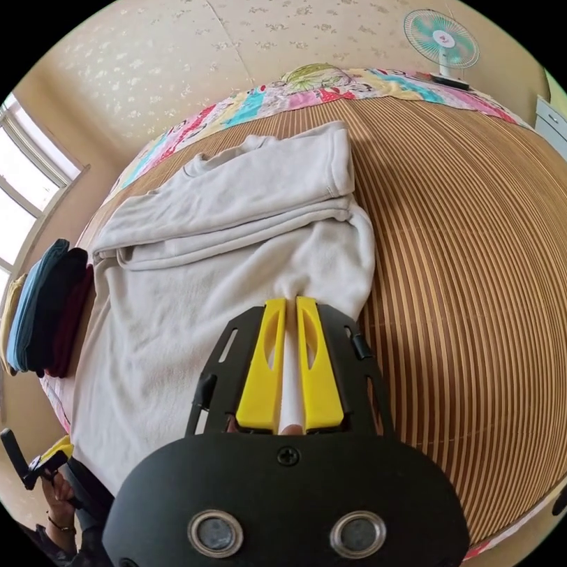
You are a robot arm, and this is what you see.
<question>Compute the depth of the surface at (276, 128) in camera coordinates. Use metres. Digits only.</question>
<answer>0.406</answer>
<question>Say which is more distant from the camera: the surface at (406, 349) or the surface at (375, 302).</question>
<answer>surface at (375, 302)</answer>
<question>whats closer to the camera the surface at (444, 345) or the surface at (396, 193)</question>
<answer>surface at (444, 345)</answer>
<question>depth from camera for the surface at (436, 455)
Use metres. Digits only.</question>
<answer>0.080</answer>
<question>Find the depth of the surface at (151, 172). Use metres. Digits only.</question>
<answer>0.599</answer>
